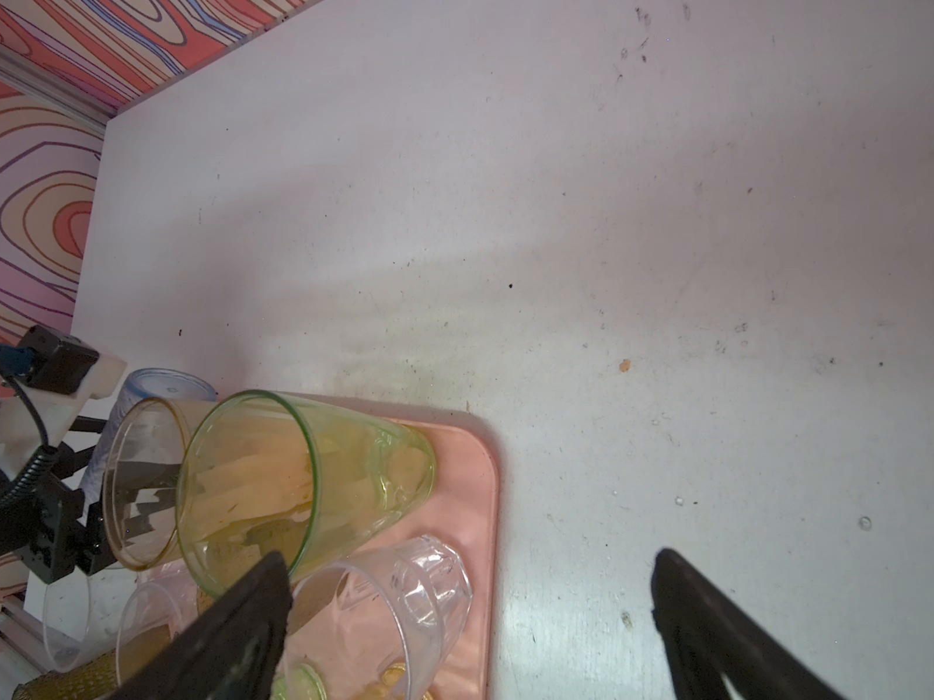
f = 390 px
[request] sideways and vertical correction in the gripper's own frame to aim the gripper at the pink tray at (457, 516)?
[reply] 0.1 in left; 5.3 in down.
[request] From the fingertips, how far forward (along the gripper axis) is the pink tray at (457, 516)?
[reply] Approximately 5.3 in.
